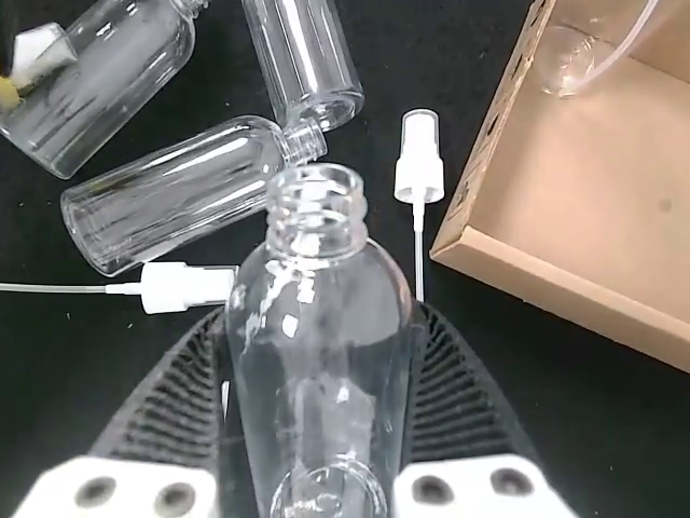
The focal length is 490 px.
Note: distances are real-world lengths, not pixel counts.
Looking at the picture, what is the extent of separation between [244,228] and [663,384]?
21.7 centimetres

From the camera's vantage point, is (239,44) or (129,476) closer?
(129,476)

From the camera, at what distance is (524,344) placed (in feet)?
0.781

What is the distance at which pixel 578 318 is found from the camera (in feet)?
0.749

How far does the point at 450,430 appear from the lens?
91mm

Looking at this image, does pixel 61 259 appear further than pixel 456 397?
Yes

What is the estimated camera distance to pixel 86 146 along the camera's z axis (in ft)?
0.730

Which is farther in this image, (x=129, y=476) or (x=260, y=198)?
(x=260, y=198)

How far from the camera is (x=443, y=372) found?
104mm

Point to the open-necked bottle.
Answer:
(314, 357)

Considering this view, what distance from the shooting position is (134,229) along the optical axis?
213mm

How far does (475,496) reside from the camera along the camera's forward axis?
0.075 metres

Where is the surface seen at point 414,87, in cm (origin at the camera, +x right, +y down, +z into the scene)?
(3.9, -8.4, 25.1)

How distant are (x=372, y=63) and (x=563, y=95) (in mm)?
100

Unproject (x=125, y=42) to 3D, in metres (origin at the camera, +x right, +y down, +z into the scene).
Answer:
(-0.092, -0.091, 0.212)

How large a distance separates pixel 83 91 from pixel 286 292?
16.0 centimetres

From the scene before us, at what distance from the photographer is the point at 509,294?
0.242 metres

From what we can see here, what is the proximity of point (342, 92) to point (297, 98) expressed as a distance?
2.0cm
